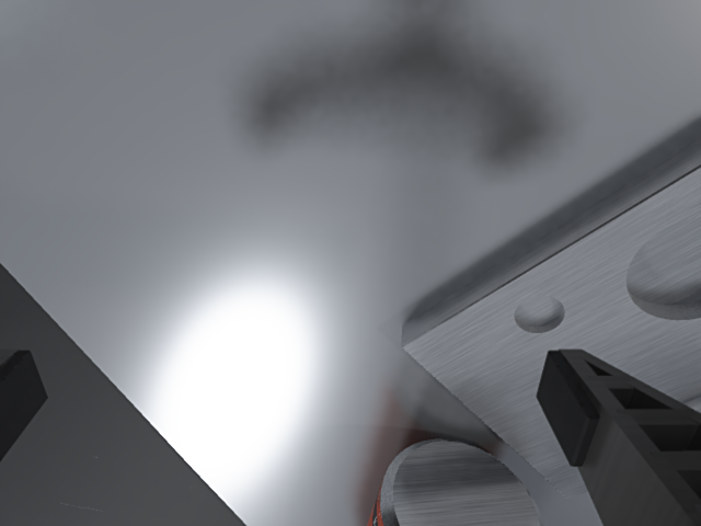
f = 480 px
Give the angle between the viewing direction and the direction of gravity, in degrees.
Approximately 33 degrees
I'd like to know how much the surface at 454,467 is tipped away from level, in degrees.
Approximately 90 degrees
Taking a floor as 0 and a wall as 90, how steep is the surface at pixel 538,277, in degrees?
Approximately 0 degrees
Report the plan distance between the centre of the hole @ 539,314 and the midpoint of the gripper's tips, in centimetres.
Approximately 7 cm
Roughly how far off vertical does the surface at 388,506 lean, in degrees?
Approximately 8 degrees
